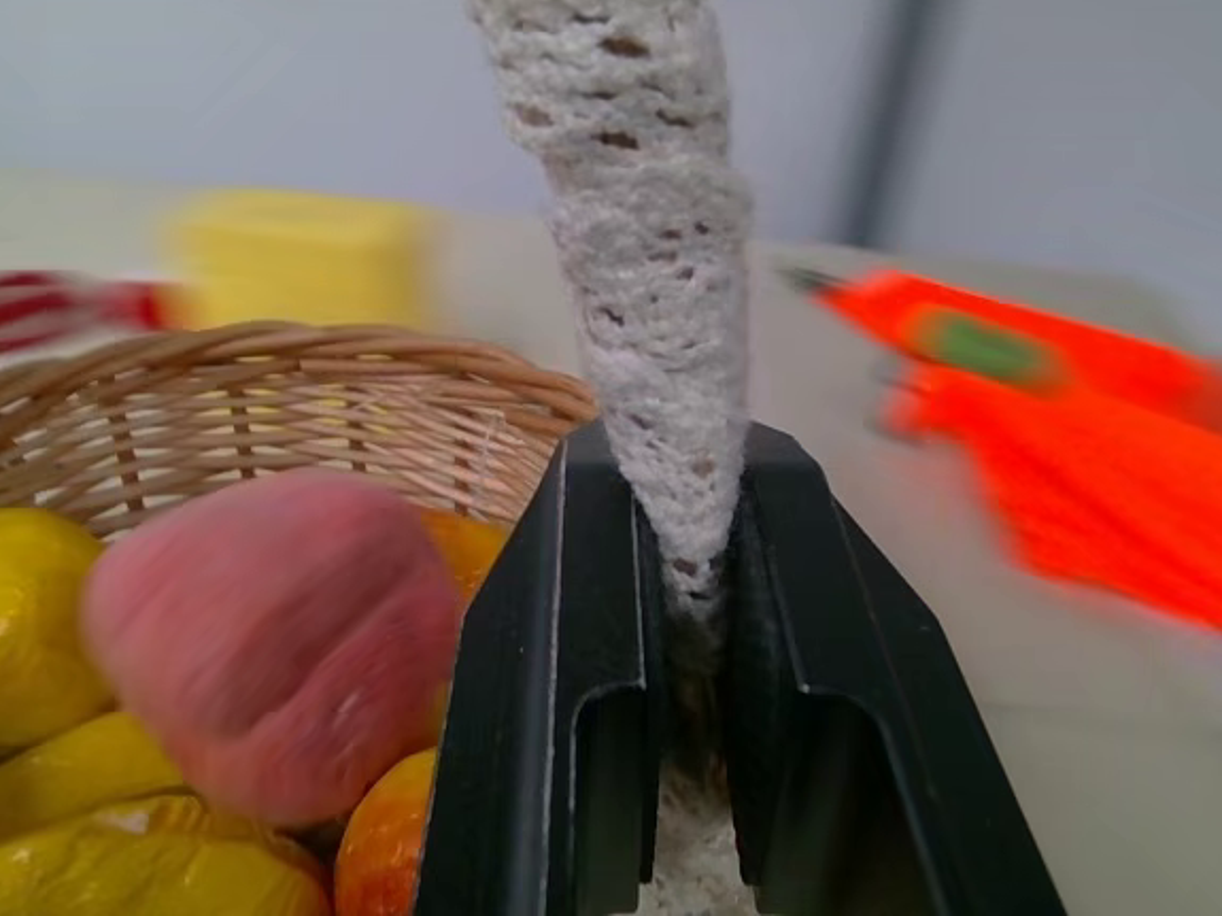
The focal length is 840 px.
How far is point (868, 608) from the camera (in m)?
0.060
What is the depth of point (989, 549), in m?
0.342
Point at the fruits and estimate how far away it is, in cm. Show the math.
Position in the image: (249, 642)
Endpoints: (158, 740), (422, 516)
Apparent span = sqrt((422 - 158)^2 + (740 - 516)^2) = 346 px
Actual span ≈ 6.4 cm
Distance = focal length * actual span / apparent span = 840 * 6.4 / 346 = 15.5 cm
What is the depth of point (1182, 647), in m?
0.296
